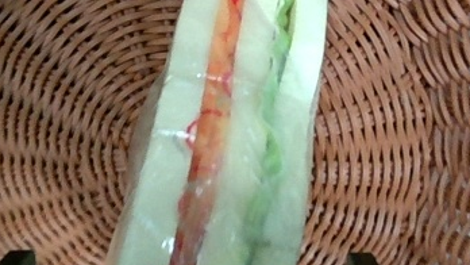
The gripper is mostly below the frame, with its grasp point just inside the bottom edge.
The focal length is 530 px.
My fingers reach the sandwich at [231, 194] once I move 0.011 meters right, 0.029 meters up and 0.019 meters back.
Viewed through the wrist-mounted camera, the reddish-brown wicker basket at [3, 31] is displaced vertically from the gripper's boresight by 0.067 meters up.
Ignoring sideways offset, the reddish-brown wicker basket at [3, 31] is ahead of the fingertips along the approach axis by 0.071 meters.
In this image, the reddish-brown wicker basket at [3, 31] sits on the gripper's left.
